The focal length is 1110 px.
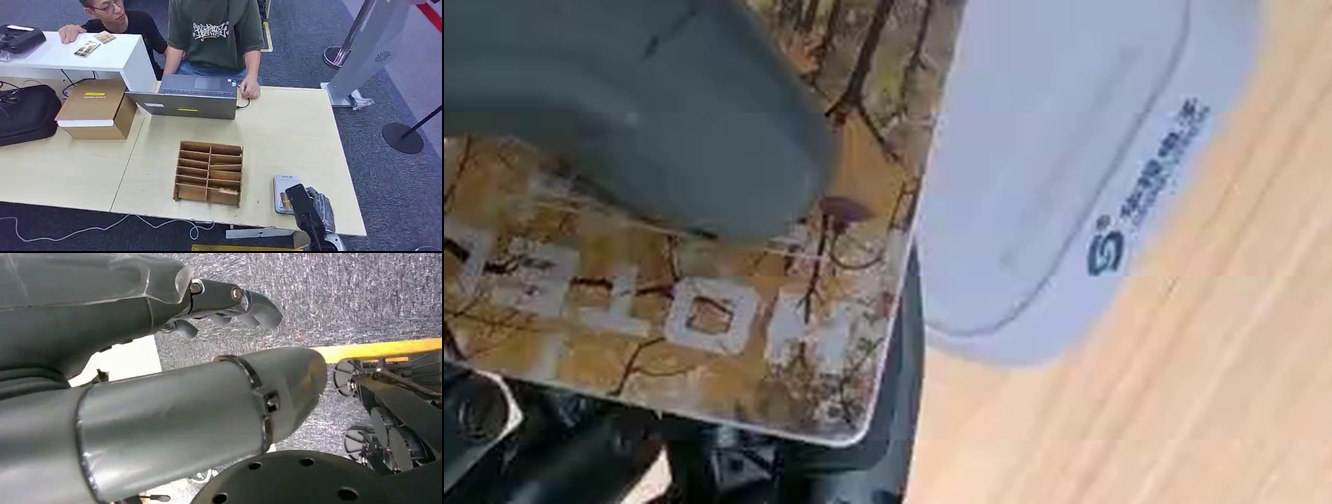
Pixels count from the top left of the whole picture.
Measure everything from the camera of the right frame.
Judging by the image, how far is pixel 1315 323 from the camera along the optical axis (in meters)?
0.274

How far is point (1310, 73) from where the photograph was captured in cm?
24.8

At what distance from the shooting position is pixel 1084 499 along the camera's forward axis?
10.52 inches

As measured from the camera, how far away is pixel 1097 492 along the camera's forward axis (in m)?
0.267

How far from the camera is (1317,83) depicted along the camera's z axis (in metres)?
0.250

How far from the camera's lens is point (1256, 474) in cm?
28.6

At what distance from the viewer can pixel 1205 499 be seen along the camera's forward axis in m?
0.283

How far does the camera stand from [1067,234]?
21.8 centimetres

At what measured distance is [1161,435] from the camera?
0.267 m
